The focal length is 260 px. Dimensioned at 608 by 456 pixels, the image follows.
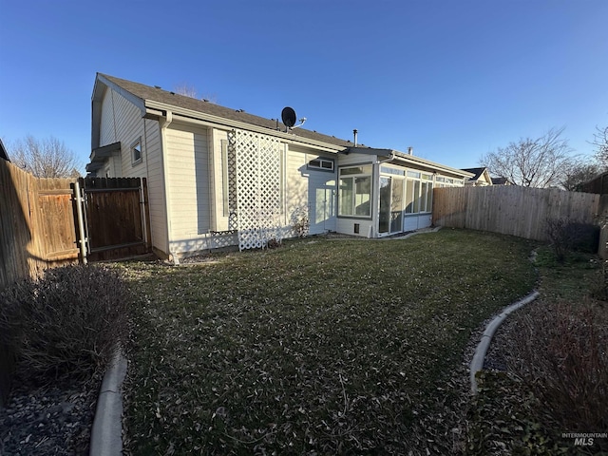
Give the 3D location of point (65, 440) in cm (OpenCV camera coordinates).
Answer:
(-162, 144, 176)

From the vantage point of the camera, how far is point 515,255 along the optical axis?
7.68 m

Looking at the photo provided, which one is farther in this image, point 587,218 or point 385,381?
point 587,218

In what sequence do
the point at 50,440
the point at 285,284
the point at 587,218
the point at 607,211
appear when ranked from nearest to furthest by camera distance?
the point at 50,440
the point at 285,284
the point at 607,211
the point at 587,218

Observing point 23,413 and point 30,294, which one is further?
point 30,294

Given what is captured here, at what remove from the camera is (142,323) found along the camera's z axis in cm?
333

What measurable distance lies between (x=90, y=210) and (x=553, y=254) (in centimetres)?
1286

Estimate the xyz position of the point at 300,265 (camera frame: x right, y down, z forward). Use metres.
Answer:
(-0.08, 0.88, 6.05)

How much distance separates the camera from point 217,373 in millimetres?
2418

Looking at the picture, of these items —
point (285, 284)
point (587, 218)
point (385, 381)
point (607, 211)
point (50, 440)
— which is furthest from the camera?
point (587, 218)

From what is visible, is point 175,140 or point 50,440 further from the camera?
point 175,140

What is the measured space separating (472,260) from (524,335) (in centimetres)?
508

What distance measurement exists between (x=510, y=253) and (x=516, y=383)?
7.51m

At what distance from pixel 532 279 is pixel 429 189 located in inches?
358

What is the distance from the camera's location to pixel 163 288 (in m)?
4.60

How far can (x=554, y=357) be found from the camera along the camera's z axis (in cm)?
168

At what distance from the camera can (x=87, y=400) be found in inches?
82.9

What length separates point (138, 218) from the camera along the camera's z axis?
761 centimetres

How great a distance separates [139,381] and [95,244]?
610cm

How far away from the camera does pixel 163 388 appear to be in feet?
7.33

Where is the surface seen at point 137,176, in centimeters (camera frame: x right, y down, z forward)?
(-531, -165, 826)

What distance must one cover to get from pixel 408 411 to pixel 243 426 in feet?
4.23

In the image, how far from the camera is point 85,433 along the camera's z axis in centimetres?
181
